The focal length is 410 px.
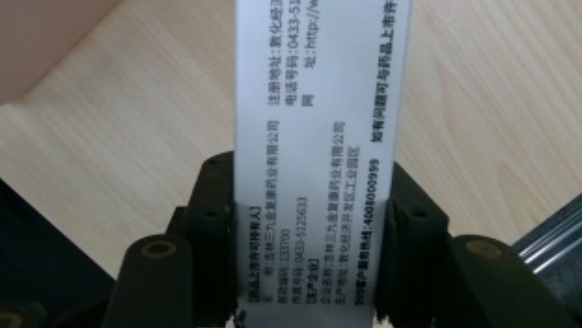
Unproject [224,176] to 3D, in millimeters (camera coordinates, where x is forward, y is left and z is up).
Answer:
(92, 15, -3)

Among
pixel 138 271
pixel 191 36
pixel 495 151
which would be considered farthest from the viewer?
pixel 495 151

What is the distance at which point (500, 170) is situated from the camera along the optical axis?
29.2cm

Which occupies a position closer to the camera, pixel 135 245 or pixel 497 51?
pixel 135 245

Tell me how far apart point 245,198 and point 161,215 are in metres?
0.202

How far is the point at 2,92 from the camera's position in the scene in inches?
7.76

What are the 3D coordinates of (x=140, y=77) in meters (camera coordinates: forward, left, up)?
(0.241, 0.092, 0.053)

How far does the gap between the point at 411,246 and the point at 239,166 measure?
3.5 cm

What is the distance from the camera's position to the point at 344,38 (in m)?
0.072

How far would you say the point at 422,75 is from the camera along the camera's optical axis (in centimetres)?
26.7

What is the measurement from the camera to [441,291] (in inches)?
2.92

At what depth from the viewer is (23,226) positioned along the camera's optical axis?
1.069 feet

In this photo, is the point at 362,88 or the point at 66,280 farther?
the point at 66,280

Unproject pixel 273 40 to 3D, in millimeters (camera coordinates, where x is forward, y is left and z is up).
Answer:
(72, 3, 22)

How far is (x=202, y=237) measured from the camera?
74 millimetres

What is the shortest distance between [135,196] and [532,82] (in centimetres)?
27.3

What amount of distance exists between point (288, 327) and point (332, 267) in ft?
0.059

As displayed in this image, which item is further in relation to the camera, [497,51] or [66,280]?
[66,280]

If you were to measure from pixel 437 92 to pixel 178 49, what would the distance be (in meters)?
0.168

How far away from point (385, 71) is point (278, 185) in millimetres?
29

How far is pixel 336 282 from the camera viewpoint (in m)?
0.087

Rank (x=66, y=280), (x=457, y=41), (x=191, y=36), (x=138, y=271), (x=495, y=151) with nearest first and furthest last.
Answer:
(x=138, y=271) < (x=191, y=36) < (x=457, y=41) < (x=495, y=151) < (x=66, y=280)

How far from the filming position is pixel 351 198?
0.267 feet
